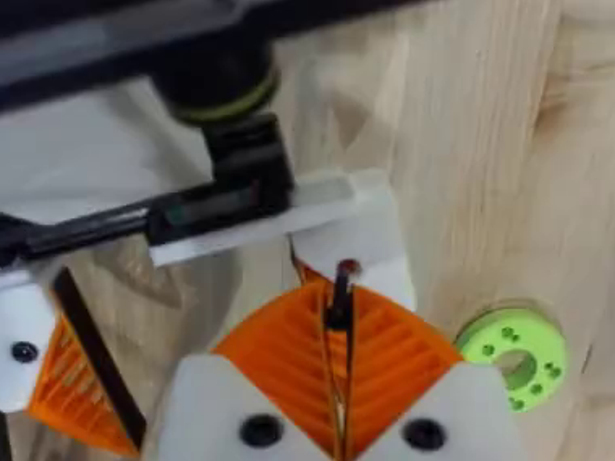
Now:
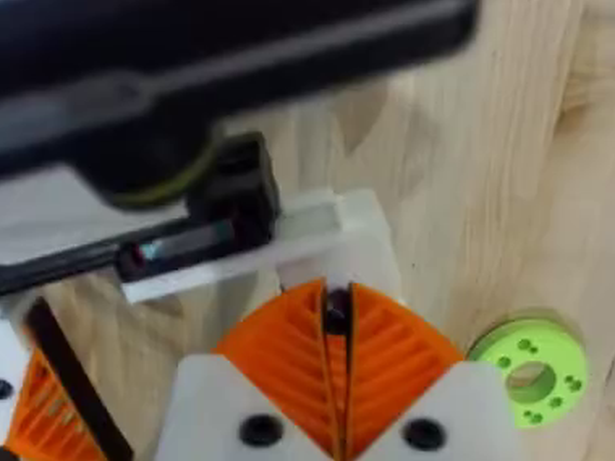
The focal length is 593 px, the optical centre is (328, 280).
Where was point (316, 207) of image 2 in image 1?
[327, 181]
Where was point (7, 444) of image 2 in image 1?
[29, 407]
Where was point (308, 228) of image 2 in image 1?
[323, 198]
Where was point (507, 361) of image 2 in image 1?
[491, 349]
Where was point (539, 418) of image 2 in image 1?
[521, 404]
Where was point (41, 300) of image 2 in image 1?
[66, 269]
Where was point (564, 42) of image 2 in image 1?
[542, 45]
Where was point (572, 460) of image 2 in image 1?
[551, 446]
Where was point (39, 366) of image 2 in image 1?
[63, 330]
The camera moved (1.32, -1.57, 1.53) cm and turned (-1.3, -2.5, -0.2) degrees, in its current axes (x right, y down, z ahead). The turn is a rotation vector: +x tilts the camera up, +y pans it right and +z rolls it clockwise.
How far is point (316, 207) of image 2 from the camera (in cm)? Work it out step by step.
Match in image 1: (327, 181)
Lens distortion: small
With the camera's turn undone = (327, 181) rotated by (1.3, 2.5, 0.2) degrees = (353, 167)
Shift in y = 167 − 207 = -40 px
Pixels from centre = 167 − 280 = -113 px
Depth = (focal length × move down − pixels from centre × move ahead) / shift = (593 × (-1.57) − (-113) × 1.53) / (-40) = (-931.01 − (-172.89)) / (-40) = -758.12 / (-40) = 19.0 cm
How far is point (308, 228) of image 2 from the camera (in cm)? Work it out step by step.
Match in image 1: (323, 198)
Lens distortion: small
With the camera's turn undone = (323, 198) rotated by (1.3, 2.5, 0.2) degrees = (349, 184)
Shift in y = 184 − 228 = -44 px
Pixels from centre = 184 − 280 = -96 px
Depth = (focal length × move down − pixels from centre × move ahead) / shift = (593 × (-1.57) − (-96) × 1.53) / (-44) = (-931.01 − (-146.88)) / (-44) = -784.13 / (-44) = 17.8 cm
